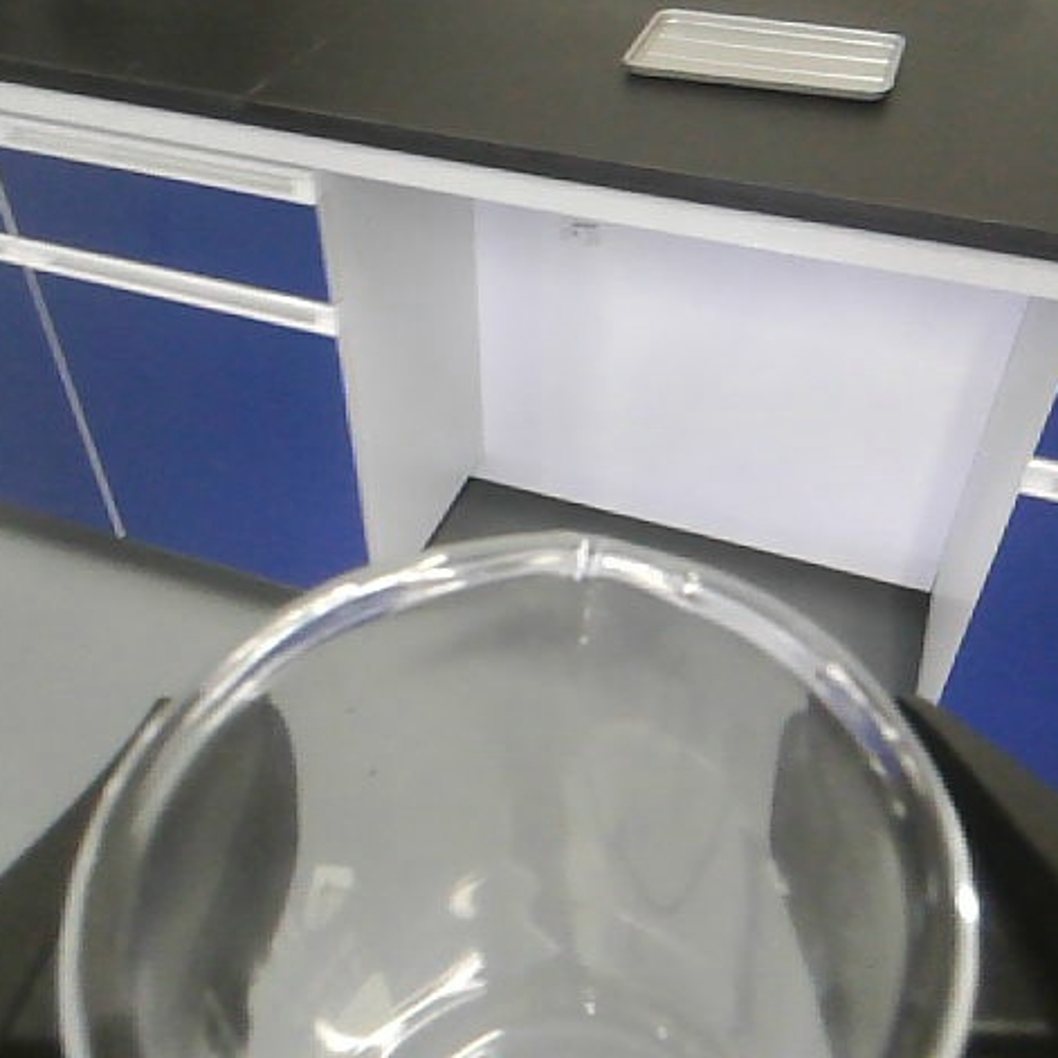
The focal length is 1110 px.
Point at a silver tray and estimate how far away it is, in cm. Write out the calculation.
Location: (753, 52)
Edge pixels: (636, 39), (898, 68)
Apparent size = √((898 - 636)² + (68 - 39)²) = 264 px
Real size ≈ 23.9 cm
Depth = focal length × real size / apparent size = 1110 × 23.9 / 264 = 100.5 cm
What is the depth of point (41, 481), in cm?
151.4
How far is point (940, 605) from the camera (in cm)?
134.4
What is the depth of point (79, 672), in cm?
146.9
